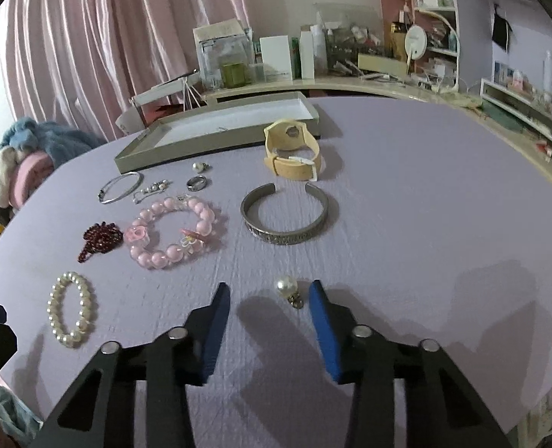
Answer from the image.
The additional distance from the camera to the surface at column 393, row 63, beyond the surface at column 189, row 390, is 64.2cm.
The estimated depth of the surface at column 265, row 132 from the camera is 24.4cm.
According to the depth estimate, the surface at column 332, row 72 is 82.9cm from the camera.
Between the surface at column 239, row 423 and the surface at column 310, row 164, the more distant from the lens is the surface at column 310, row 164.
